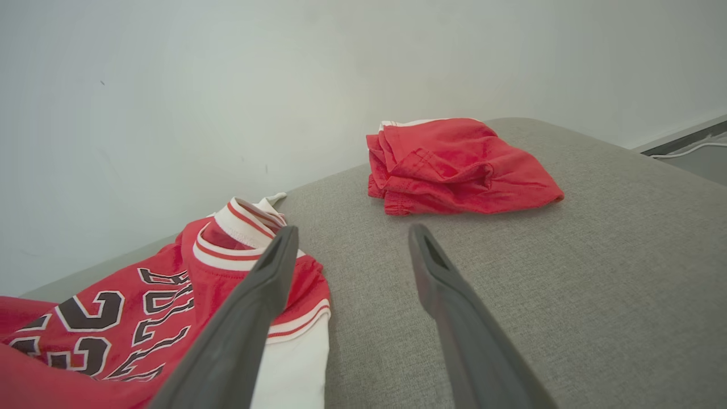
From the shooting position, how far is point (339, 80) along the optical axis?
0.489 m

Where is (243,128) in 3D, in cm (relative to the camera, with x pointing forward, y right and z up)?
(50.1, -21.4, 13.3)

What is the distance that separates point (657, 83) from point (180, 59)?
0.963 meters

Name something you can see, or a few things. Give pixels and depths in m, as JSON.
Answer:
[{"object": "jersey", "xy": [141, 318], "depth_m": 0.236}]

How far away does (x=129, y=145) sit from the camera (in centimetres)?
48.2

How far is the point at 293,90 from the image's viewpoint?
1.592ft

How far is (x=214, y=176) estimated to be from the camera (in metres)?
0.533

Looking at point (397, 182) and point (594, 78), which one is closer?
point (397, 182)

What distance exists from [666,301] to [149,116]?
0.655 meters

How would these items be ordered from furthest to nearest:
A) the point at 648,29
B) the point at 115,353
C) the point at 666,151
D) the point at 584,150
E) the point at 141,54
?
the point at 666,151
the point at 648,29
the point at 141,54
the point at 584,150
the point at 115,353

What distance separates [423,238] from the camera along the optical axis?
0.098 metres

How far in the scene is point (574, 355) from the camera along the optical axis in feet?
0.455

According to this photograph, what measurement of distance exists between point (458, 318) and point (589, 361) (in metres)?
0.119

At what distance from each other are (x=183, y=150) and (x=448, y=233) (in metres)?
0.496

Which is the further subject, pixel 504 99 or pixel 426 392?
pixel 504 99

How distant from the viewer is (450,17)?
466 mm

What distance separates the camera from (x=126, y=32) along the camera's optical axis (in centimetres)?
41.0

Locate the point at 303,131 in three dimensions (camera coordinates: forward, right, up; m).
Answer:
(0.521, -0.110, 0.132)
